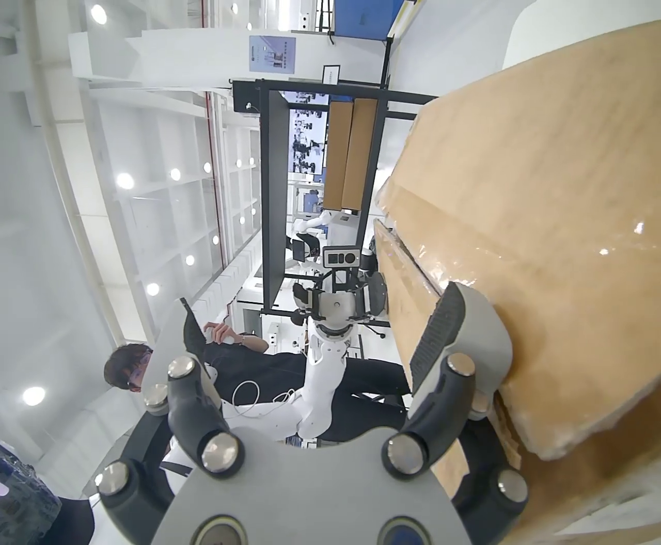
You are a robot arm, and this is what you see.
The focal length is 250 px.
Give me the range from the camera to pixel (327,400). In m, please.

0.578 m

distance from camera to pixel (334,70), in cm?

263.1 cm

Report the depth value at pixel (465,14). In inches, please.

53.7 in

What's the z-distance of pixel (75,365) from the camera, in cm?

303.8 cm

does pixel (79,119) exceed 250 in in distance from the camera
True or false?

False

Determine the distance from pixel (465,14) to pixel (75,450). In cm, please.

558.8 cm

